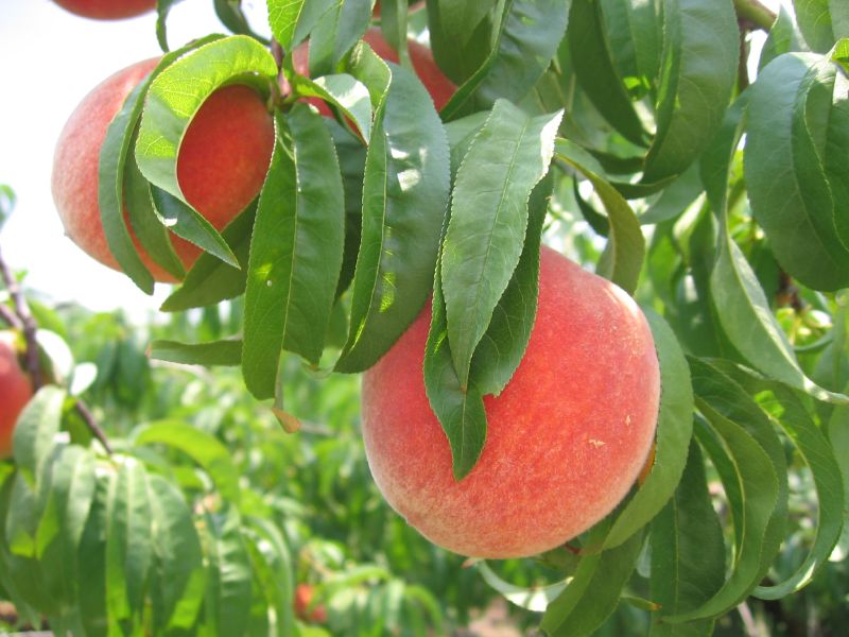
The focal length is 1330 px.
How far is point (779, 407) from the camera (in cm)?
40.4
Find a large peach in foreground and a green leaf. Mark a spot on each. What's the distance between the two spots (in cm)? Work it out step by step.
Large peach in foreground: pixel (529, 425), depth ≈ 35.1 cm
Green leaf: pixel (396, 212), depth ≈ 33.8 cm
Gap in the image plane ≈ 6.5 cm
Depth gap = 35.1 − 33.8 = 1.3 cm
Total distance = √(gap in the image plane² + depth gap²) = √(6.5² + 1.3²) = 6.6 cm
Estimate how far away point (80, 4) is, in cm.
51.3
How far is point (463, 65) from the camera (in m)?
0.40
